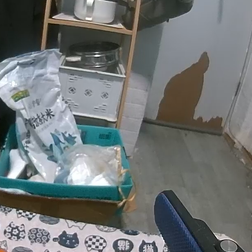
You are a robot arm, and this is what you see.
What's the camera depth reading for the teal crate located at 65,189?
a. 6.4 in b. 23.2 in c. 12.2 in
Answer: b
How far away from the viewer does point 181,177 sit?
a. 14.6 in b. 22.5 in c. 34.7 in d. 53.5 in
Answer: d
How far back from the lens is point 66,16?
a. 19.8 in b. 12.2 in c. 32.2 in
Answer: c
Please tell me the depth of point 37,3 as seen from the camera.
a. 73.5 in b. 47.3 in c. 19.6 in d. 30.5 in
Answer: d
